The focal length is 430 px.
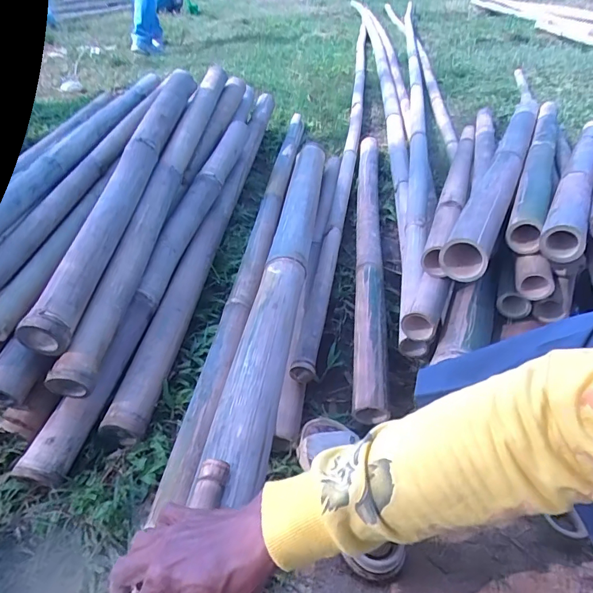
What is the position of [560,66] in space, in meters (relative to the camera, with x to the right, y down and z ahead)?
(1.206, -1.048, 1.964)

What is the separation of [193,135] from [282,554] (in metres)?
1.056

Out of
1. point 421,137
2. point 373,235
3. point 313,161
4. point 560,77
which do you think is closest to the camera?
point 373,235

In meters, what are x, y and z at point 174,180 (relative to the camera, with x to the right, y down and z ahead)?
(-0.300, -0.286, 1.056)

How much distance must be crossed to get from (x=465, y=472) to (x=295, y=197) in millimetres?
842

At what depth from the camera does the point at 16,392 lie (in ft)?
2.234

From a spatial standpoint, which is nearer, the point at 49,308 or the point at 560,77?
the point at 49,308

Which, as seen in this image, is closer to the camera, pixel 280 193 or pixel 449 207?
pixel 449 207

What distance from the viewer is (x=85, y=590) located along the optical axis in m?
0.570

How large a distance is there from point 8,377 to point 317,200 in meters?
0.784

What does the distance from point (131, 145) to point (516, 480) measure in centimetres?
103.6

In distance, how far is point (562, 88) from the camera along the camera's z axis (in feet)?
5.860

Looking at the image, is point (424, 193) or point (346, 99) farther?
point (346, 99)

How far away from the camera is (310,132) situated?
6.236 ft

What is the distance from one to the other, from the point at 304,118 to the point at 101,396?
165.9cm

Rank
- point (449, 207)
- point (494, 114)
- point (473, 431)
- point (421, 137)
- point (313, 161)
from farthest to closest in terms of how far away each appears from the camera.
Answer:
1. point (494, 114)
2. point (421, 137)
3. point (313, 161)
4. point (449, 207)
5. point (473, 431)

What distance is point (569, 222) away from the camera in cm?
60.6

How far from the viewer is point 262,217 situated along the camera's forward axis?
1170 millimetres

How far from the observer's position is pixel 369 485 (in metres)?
0.301

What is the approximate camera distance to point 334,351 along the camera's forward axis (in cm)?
93.5

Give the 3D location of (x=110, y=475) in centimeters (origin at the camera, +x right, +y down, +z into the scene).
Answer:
(-30.3, 29.1, 69.9)

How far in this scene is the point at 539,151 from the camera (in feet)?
3.243

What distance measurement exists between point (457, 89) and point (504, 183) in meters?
1.459
